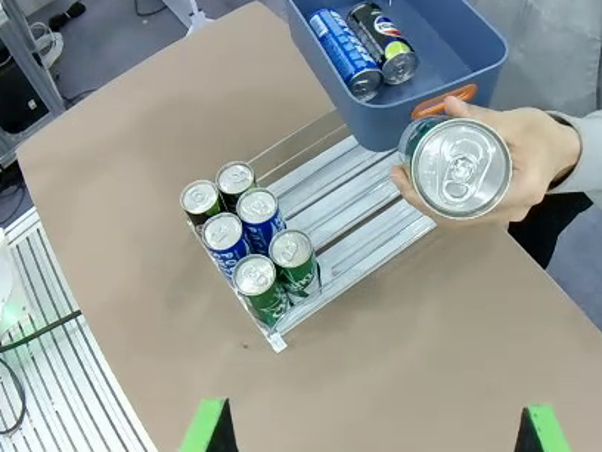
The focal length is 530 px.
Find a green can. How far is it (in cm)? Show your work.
Position in the image: (289, 247)
Edge pixels: (277, 271), (314, 257)
Size in the image = √((314 - 277)² + (271 - 257)²) = 40 px
Physical size ≈ 4.8 cm
Distance from the camera = focal length × physical size / size in the image = 530 × 4.8 / 40 = 63.6 cm
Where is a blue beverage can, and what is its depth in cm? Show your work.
Position in the image: (257, 206)
Edge pixels: (244, 228), (279, 212)
Size in the image = √((279 - 244)² + (228 - 212)²) = 38 px
Physical size ≈ 4.8 cm
Distance from the camera = focal length × physical size / size in the image = 530 × 4.8 / 38 = 66.9 cm
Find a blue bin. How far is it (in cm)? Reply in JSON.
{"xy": [461, 50], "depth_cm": 64.7}
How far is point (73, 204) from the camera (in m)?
0.822
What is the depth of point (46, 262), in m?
0.928
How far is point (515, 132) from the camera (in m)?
0.392
